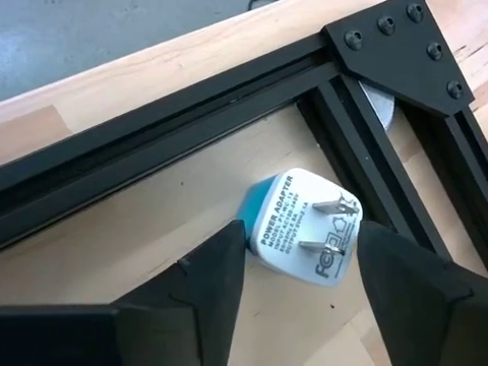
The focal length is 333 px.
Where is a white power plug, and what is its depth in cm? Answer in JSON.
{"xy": [302, 225], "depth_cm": 10.0}
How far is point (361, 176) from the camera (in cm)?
13.9
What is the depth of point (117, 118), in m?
0.103
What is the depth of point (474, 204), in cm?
16.7
